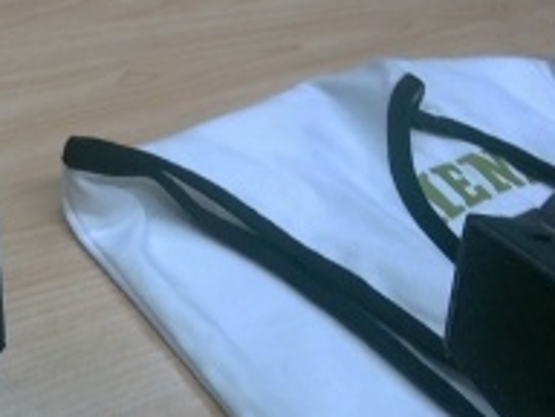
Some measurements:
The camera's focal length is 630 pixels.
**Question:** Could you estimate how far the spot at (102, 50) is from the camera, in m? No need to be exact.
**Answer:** It's roughly 0.28 m from the lens.

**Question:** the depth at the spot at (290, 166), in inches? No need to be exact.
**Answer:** Roughly 10 in.

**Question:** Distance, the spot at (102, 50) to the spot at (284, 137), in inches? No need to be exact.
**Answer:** The distance is about 4 in.

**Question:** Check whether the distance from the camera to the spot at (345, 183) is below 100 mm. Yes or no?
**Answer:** no

